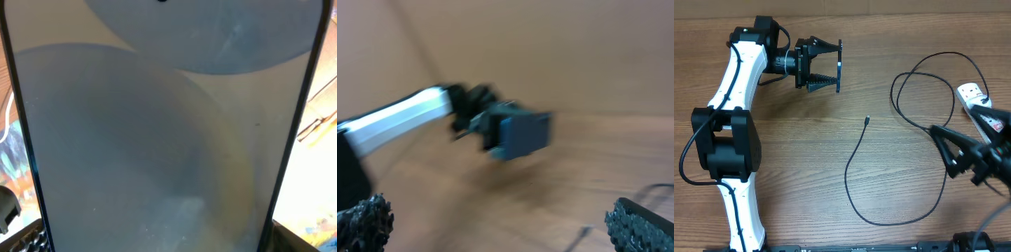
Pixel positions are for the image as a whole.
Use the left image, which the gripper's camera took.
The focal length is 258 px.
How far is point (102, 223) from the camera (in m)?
0.088
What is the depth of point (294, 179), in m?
1.029
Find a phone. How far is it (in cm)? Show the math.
Pixel: (162, 157)
Edges: (27, 141), (293, 141)
Apparent size = 293 - 27 = 266 px
True size ≈ 7.9 cm
Distance = focal length · true size / apparent size = 258 · 7.9 / 266 = 7.7 cm
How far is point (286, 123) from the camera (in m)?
0.073
